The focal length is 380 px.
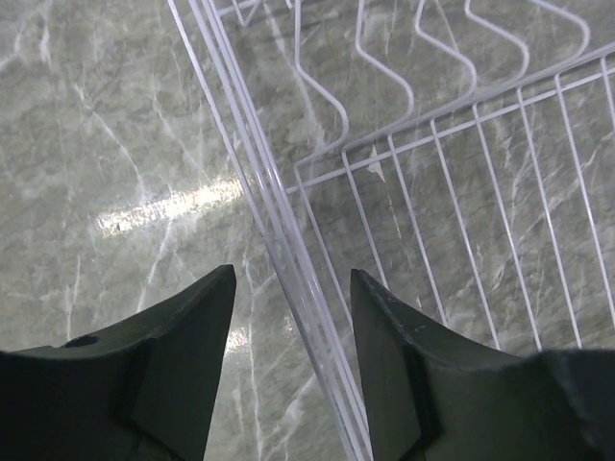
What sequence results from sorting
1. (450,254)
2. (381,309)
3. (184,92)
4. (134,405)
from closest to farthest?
(134,405)
(381,309)
(184,92)
(450,254)

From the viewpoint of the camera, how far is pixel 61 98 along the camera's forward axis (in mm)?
237

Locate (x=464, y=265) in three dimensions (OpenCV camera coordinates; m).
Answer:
(0.116, 0.024, 0.275)

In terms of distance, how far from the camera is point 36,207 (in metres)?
0.243

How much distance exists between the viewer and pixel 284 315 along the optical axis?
0.877 feet

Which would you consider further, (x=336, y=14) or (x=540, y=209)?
(x=540, y=209)

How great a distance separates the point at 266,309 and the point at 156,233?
9.2 centimetres

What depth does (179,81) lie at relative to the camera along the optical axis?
24.2 cm

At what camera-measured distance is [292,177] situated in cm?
25.6

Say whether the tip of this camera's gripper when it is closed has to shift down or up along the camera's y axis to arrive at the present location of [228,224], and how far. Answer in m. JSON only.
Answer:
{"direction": "up", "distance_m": 0.024}

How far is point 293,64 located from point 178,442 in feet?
0.743

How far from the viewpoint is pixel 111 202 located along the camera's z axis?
0.812 feet

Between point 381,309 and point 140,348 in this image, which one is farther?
point 381,309

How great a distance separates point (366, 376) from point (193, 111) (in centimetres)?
20.1

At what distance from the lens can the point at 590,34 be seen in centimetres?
26.2

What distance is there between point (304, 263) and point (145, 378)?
195mm

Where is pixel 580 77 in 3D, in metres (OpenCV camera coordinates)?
(0.196, -0.111, 0.265)

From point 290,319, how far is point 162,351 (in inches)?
7.57

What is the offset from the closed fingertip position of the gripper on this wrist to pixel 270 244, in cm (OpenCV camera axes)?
(-1.9, -1.0, 11.1)

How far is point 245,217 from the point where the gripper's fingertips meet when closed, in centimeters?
11.6

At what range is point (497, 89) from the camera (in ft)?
0.858

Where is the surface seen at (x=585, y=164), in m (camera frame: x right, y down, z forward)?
(0.206, -0.050, 0.274)

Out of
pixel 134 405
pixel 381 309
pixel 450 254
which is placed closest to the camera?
pixel 134 405

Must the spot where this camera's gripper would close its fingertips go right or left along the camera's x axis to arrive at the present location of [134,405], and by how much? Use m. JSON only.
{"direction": "left", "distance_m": 0.025}

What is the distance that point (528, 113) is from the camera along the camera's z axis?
0.871ft
